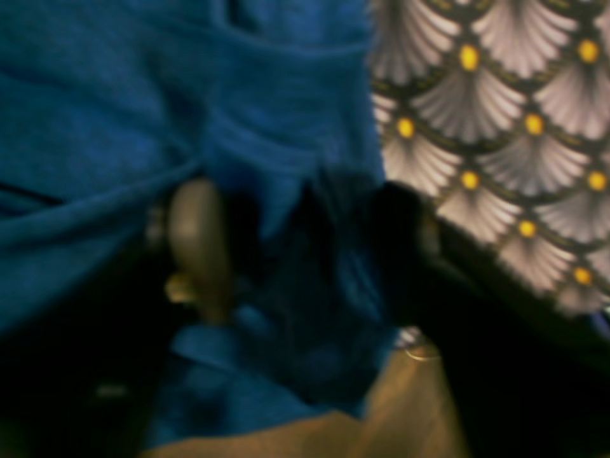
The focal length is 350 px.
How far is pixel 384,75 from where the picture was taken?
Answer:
approx. 10.1 centimetres
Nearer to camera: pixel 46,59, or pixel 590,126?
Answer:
pixel 46,59
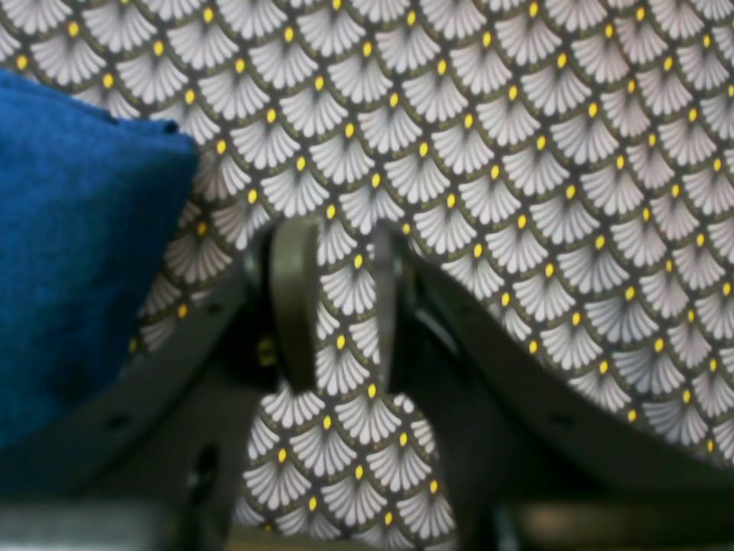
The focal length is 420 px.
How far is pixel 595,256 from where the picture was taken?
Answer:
approx. 21.3 centimetres
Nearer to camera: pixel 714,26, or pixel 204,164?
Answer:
pixel 204,164
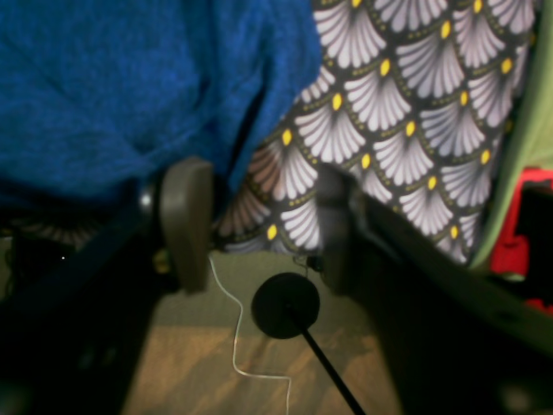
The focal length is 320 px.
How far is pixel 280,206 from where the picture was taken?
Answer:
approx. 13.2 centimetres
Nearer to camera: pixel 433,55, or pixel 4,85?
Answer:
pixel 4,85
